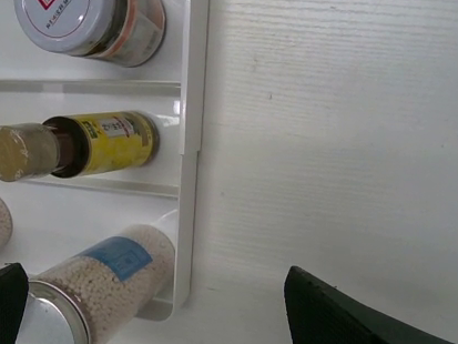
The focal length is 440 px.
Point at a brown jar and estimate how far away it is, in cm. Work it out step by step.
Pixel: (73, 145)
Edges: (69, 115), (74, 176)
Size in the image = √((74 − 69)² + (176 − 115)²) = 61 px
True size ≈ 3.5 cm
Depth = focal length × true size / size in the image = 440 × 3.5 / 61 = 25.2 cm
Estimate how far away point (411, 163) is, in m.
0.288
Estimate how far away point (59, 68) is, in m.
0.362
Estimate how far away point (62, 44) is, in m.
0.251
